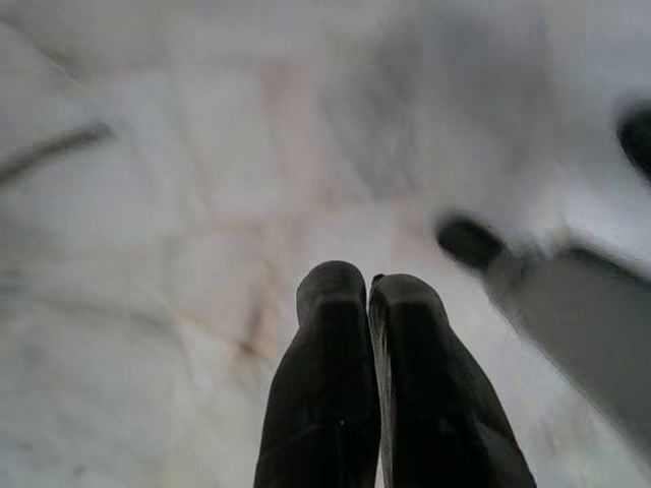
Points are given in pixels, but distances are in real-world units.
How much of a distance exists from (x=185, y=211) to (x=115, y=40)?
369 mm

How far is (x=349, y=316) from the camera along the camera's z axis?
0.234 ft

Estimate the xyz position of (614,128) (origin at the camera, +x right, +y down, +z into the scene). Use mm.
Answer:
(416, -165, 593)

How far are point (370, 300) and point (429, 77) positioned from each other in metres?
0.629

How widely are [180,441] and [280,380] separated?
88.6cm

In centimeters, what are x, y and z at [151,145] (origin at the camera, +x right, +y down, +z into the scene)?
(-33.3, -18.2, 77.5)

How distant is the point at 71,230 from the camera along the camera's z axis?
32.44 inches

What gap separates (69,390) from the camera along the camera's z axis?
2.806ft

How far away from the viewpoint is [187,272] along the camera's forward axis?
770mm

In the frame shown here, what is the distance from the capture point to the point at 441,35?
0.626 m

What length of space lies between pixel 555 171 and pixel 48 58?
3.134 feet

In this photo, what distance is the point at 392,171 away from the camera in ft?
2.171

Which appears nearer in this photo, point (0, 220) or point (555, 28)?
point (555, 28)

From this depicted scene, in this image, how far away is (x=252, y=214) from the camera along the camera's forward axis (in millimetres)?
715

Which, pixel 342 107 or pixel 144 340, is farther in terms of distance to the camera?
pixel 144 340

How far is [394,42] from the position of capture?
0.640m

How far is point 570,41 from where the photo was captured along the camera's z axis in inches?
23.23

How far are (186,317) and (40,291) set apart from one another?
0.334 meters

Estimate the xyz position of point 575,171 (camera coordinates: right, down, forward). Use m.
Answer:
(0.368, -0.106, 0.610)

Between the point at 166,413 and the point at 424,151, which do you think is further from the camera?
the point at 166,413
